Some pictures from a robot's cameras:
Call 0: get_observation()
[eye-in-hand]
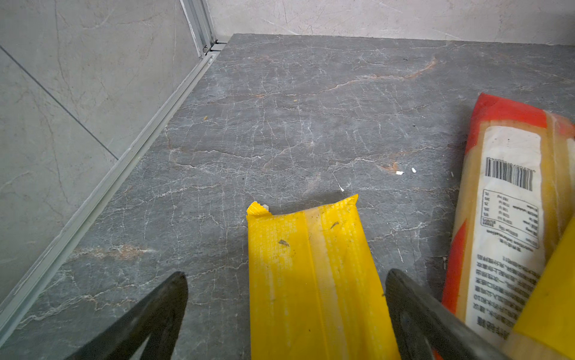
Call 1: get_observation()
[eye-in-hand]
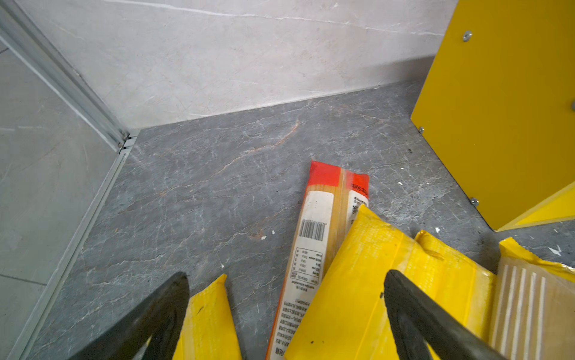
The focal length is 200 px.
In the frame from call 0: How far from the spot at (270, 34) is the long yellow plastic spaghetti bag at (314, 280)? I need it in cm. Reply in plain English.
~39 cm
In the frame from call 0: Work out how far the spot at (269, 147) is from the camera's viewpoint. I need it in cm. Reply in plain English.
About 22 cm.
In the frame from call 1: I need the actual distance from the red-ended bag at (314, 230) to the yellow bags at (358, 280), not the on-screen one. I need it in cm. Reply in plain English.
Just about 7 cm.
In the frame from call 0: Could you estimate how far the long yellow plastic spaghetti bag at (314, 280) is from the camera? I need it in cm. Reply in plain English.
Maybe 12 cm.
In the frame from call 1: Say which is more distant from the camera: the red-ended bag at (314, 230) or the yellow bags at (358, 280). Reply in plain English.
Looks like the red-ended bag.
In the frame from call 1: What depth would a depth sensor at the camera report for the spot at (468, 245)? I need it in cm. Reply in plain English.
It's 23 cm away.
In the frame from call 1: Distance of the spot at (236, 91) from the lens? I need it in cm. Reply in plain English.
Estimated at 43 cm.
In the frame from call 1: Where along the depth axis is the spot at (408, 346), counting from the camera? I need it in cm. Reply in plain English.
About 8 cm from the camera.
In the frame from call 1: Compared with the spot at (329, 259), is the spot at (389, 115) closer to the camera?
No
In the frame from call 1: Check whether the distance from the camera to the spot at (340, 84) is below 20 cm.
No
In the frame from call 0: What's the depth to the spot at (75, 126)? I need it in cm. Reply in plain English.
I'd say 23 cm.
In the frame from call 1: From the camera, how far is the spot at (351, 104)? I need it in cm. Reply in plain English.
Somewhere near 40 cm.
